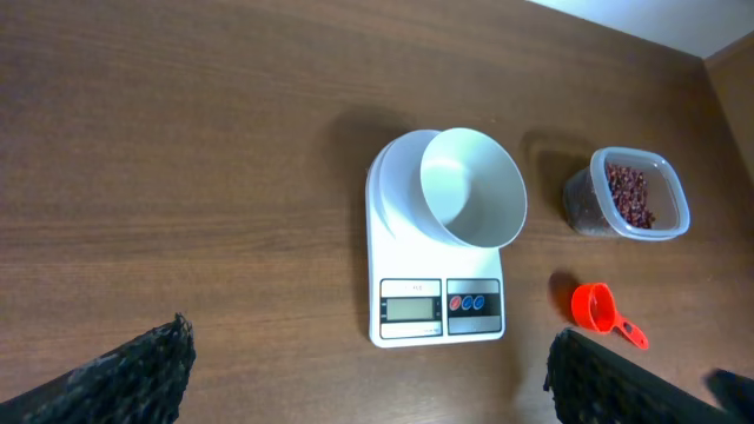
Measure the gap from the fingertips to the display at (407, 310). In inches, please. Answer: about 10.9 inches
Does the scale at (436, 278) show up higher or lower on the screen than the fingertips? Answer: higher
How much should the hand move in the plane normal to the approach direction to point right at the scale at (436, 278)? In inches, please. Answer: right: 2.3 inches and down: 6.1 inches
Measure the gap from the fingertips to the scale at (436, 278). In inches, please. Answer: about 11.7 inches
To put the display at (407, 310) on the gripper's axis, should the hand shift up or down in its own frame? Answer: down
